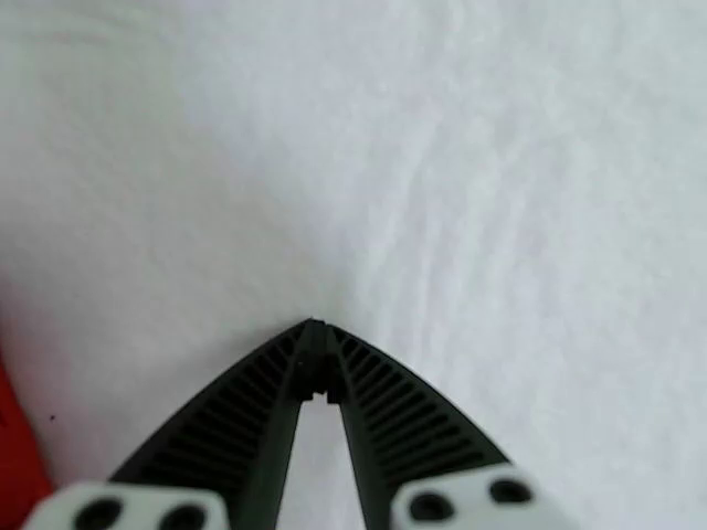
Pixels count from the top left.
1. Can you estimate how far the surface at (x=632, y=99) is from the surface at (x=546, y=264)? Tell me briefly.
0.056 meters
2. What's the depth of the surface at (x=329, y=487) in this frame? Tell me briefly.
Approximately 0.162 meters.
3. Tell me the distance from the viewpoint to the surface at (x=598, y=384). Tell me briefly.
About 0.165 meters.
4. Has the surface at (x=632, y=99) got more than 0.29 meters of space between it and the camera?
no
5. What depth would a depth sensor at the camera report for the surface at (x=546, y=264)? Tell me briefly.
About 0.159 meters from the camera.
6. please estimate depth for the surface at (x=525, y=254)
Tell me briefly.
Roughly 0.158 meters from the viewpoint.
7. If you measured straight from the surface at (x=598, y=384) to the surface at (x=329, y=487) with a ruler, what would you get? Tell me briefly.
Close to 0.094 meters.
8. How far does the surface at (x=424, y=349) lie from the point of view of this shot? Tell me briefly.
Roughly 0.155 meters from the viewpoint.
